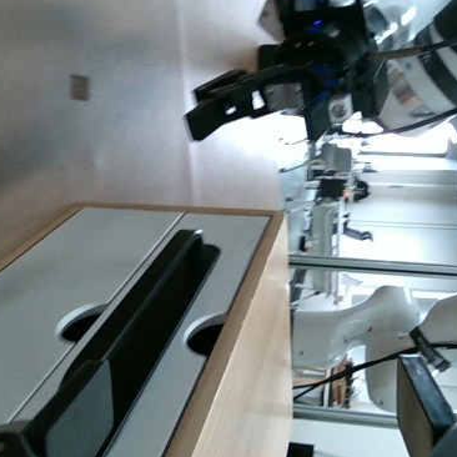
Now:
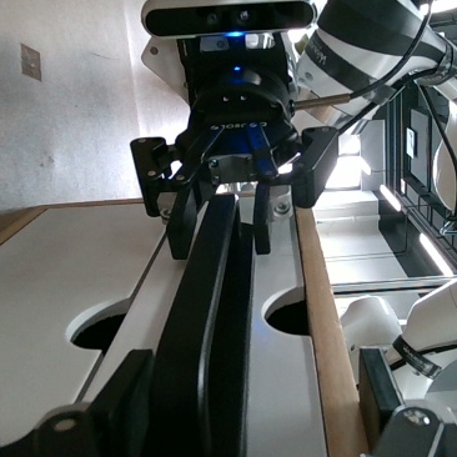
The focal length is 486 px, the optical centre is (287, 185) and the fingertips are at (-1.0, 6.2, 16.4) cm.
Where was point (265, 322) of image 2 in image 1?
[184, 342]
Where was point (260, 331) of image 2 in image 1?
[173, 351]
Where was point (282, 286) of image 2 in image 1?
[215, 309]
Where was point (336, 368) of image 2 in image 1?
[204, 395]
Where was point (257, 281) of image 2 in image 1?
[198, 301]
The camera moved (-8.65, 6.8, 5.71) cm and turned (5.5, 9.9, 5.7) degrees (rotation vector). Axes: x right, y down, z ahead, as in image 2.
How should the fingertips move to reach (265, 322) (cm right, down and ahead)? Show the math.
Same point in image 1: (184, 342)
Lens distortion: small
With the camera's turn undone = (184, 342) rotated by (-5.5, -9.9, -5.7) degrees = (107, 420)
Parallax in x = 107 − 265 = -158 px
Pixels from centre = 107 − 287 = -180 px
Depth = (focal length × move right − pixels from centre × move ahead) ÷ parallax = (486 × (-8.65) − (-180) × 5.71) ÷ (-158) = (-4203.9 − (-1027.8)) ÷ (-158) = -3176.1 ÷ (-158) = 20.1 cm
Right of the camera = (x − centre x) × depth ÷ focal length = (265 − 287) × 20.1 ÷ 486 = -0.9 cm
Down from the camera = (y − centre y) × depth ÷ focal length = (322 − 185) × 20.1 ÷ 486 = 5.7 cm
Offset = (right, down, depth) − fingertips = (-0.9, 5.7, 20.1) − (-1.0, 6.2, 16.4) = (0.1, -0.5, 3.7) cm
Between the fingers? no
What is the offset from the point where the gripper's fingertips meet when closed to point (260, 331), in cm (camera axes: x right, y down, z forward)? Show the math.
Same point in image 1: (173, 351)
Lens distortion: small
With the camera's turn undone = (173, 351) rotated by (-5.5, -9.9, -5.7) degrees = (95, 433)
Parallax in x = 95 − 260 = -165 px
Pixels from centre = 95 − 287 = -192 px
Depth = (focal length × move right − pixels from centre × move ahead) ÷ parallax = (486 × (-8.65) − (-192) × 5.71) ÷ (-165) = (-4203.9 − (-1096.32)) ÷ (-165) = -3107.58 ÷ (-165) = 18.8 cm
Right of the camera = (x − centre x) × depth ÷ focal length = (260 − 287) × 18.8 ÷ 486 = -1.0 cm
Down from the camera = (y − centre y) × depth ÷ focal length = (331 − 185) × 18.8 ÷ 486 = 5.6 cm
Offset = (right, down, depth) − fingertips = (-1.0, 5.6, 18.8) − (-1.0, 6.2, 16.4) = (0.0, -0.6, 2.4) cm
Between the fingers? no
